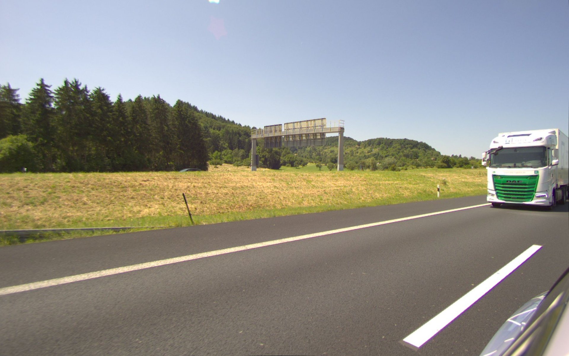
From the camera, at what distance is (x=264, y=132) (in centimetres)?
5537

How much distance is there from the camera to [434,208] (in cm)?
1390

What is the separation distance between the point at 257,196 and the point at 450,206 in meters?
9.90

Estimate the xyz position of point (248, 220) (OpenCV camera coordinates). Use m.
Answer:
(-1.06, 1.44, 9.67)

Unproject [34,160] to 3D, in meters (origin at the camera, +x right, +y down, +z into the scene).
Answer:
(-39.59, -2.13, 47.30)

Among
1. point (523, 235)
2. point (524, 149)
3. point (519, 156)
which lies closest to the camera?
point (523, 235)

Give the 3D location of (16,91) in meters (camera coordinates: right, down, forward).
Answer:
(-53.27, -16.10, 59.28)

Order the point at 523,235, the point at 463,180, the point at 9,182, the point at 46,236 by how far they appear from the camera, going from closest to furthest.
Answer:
the point at 46,236 → the point at 523,235 → the point at 9,182 → the point at 463,180

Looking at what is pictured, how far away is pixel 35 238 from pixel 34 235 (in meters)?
0.09

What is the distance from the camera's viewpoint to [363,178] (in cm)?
2764

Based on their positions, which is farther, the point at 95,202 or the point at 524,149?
the point at 524,149

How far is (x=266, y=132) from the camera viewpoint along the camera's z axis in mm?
52867

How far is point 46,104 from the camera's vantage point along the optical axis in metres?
48.8

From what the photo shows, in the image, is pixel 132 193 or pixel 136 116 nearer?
pixel 132 193

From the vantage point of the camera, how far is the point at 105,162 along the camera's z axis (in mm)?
62474

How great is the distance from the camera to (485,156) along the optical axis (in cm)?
1567

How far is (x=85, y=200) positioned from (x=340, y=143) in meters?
35.0

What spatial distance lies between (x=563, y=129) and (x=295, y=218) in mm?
15642

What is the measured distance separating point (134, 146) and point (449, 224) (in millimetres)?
68983

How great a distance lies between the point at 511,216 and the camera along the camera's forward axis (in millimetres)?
11421

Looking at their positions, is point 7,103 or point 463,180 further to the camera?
point 7,103

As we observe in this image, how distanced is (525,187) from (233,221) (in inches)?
546

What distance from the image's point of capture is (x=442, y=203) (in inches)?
635
